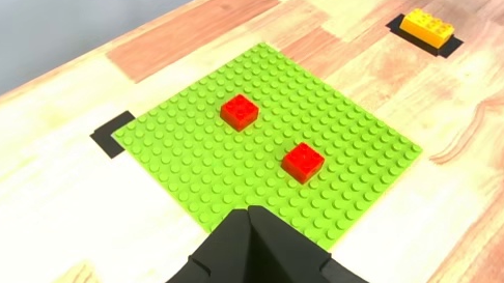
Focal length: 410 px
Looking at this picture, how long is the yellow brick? 67 millimetres
